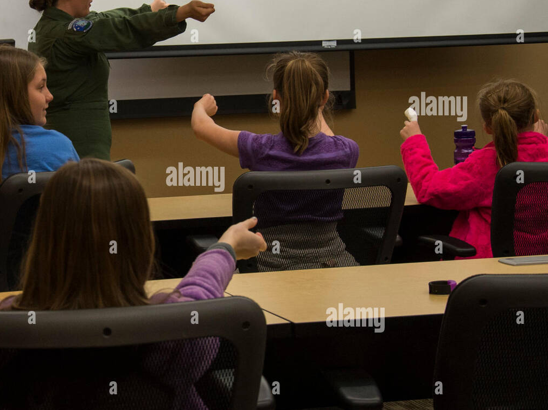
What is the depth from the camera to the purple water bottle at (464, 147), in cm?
685.0
